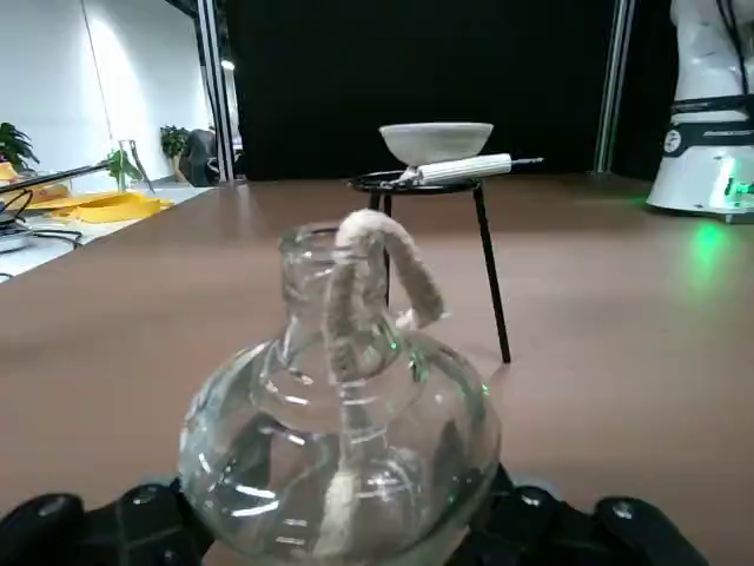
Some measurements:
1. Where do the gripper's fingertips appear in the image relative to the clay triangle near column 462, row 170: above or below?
below
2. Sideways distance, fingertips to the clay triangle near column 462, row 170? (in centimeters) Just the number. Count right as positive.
5.3
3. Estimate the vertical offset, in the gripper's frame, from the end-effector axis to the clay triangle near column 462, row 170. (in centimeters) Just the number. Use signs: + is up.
10.4
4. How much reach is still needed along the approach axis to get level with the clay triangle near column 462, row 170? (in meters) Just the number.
0.116
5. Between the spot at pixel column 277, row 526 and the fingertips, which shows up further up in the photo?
the fingertips
